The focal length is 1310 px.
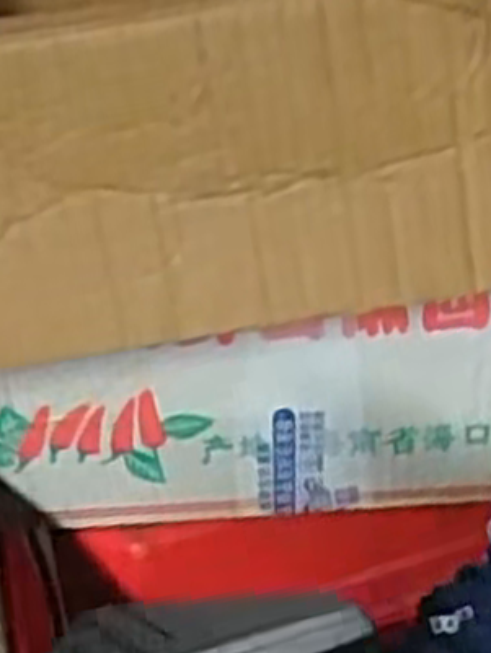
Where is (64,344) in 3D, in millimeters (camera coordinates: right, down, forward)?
(-65, 7, 472)

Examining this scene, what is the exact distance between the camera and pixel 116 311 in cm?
46.5

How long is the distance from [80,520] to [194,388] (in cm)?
8.9

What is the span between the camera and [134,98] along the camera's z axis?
43.7 cm

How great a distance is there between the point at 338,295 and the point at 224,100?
7.8cm

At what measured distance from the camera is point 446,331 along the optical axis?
0.521m

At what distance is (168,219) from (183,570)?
0.196 m

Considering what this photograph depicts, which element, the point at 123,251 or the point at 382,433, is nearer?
the point at 123,251

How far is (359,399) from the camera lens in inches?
21.15

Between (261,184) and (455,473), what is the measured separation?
0.177 m

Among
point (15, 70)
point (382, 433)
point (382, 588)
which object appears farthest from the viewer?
point (382, 588)

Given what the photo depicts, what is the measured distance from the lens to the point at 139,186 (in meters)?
0.451

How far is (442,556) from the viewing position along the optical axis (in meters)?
0.634

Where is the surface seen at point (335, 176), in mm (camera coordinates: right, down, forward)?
(30, -50, 449)

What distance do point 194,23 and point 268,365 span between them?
150 mm

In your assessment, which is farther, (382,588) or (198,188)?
(382,588)

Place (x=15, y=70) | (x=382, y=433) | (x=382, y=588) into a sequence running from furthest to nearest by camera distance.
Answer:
(x=382, y=588), (x=382, y=433), (x=15, y=70)

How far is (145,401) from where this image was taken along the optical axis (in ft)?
1.750

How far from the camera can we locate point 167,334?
1.543 ft

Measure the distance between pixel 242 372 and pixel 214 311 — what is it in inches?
2.62

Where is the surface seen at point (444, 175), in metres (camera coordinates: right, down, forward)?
(0.067, -0.050, 0.447)

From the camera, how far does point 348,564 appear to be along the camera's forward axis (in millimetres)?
615
